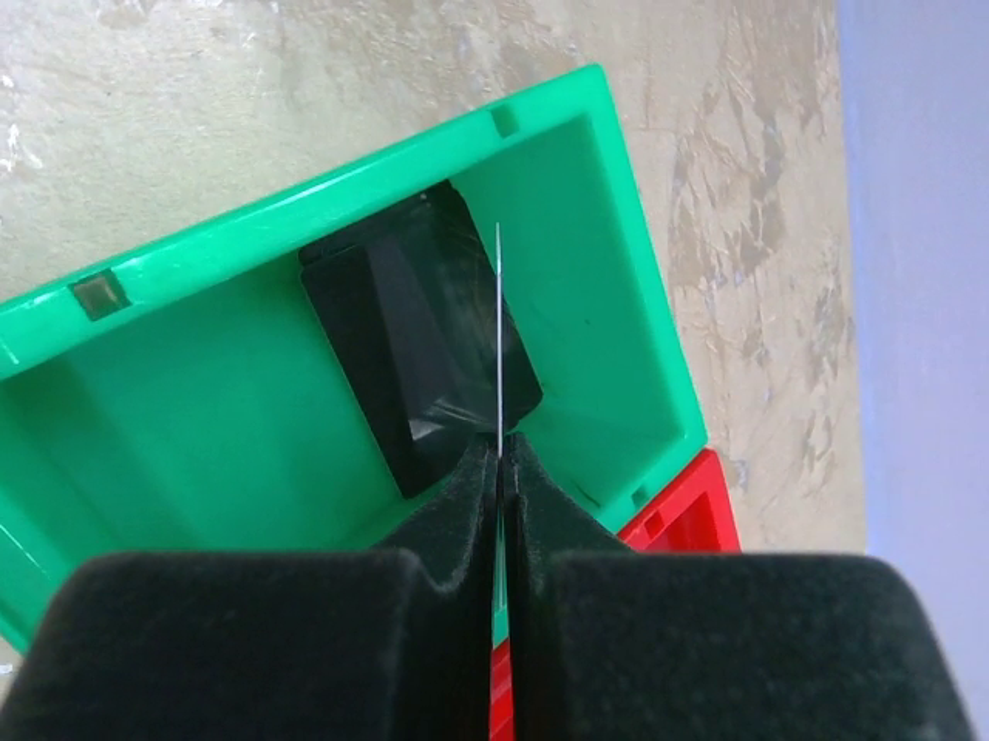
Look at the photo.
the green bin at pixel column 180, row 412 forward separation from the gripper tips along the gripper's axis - 2.1 centimeters
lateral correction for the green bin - left: 9.3 centimeters
